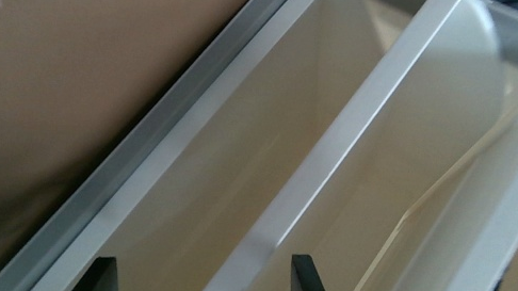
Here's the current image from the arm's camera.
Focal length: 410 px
What is the full left/right, up/down, forward/back move of the jaws toward the drawer located at (239,165)? Reply in plain English.
1 cm to the right, 3 cm up and 8 cm forward from the fingertips.
